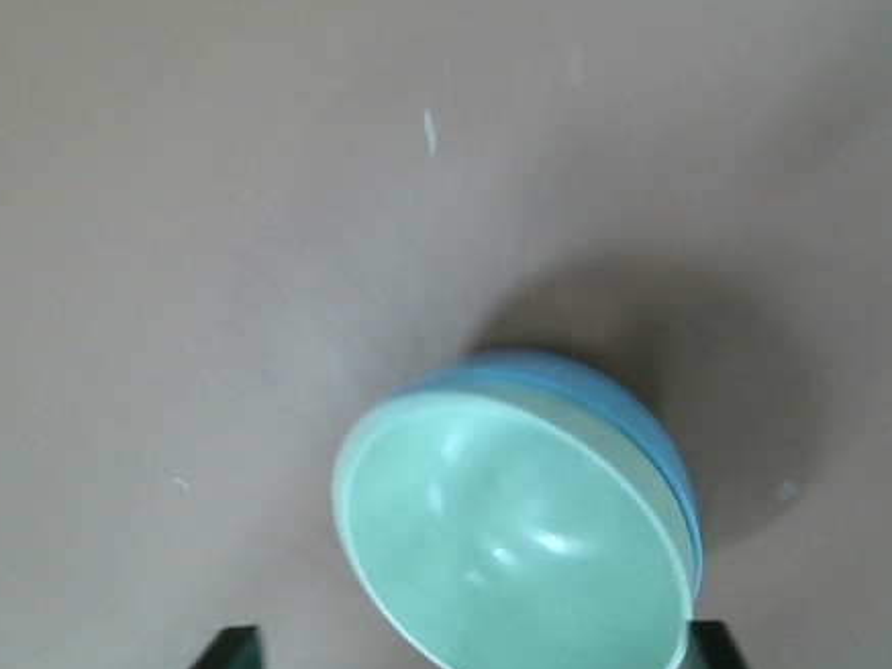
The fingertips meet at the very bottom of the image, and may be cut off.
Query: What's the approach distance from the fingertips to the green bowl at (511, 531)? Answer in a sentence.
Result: The remaining forward travel before the fingers are even with the green bowl at (511, 531) is 5.5 inches.
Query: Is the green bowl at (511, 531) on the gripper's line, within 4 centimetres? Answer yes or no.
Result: yes
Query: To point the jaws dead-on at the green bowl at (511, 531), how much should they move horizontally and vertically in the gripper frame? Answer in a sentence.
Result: The sideways and vertical offset from the gripper's axis to the green bowl at (511, 531) is 0.2 inches right and 1.0 inches down.
